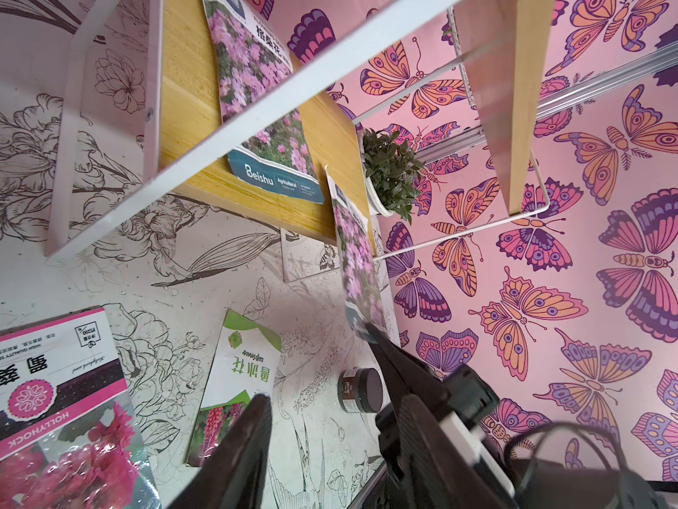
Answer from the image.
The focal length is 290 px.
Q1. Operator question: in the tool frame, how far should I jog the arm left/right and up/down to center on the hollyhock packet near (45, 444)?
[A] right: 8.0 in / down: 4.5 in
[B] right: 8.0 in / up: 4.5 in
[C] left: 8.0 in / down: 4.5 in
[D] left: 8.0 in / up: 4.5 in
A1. C

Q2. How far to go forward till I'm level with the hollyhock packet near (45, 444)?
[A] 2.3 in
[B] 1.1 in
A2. A

